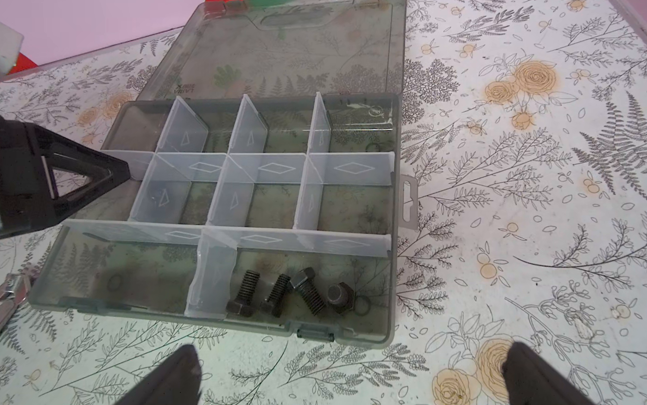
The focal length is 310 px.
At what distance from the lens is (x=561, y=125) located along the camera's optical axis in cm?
27.7

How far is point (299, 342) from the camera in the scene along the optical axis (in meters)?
0.265

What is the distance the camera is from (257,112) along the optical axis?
12.89 inches

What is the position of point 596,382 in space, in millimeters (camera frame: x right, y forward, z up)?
(189, 204, -116)

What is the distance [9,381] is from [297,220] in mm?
302

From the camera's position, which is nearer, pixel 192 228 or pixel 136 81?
pixel 192 228

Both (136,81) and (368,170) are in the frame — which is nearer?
(368,170)

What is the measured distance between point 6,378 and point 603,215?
53.9 centimetres

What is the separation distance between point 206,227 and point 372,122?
18.1 cm

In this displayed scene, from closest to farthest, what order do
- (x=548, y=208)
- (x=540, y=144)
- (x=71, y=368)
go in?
(x=548, y=208)
(x=540, y=144)
(x=71, y=368)

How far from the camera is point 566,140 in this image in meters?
0.270

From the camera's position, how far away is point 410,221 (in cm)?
23.6

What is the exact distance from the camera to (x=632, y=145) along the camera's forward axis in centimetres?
25.3

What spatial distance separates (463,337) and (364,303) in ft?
0.260

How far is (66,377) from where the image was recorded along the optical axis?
0.999 feet

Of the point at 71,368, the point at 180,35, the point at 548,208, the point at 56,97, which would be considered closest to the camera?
the point at 548,208

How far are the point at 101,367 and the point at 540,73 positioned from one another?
0.495m

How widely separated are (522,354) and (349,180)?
0.223 m

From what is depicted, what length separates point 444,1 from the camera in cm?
37.5

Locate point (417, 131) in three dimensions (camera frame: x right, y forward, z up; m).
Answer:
(0.098, 0.312, 0.069)

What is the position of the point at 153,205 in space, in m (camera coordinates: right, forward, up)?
(-0.153, 0.303, -0.002)

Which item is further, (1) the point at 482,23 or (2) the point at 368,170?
(1) the point at 482,23

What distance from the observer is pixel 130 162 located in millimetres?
323
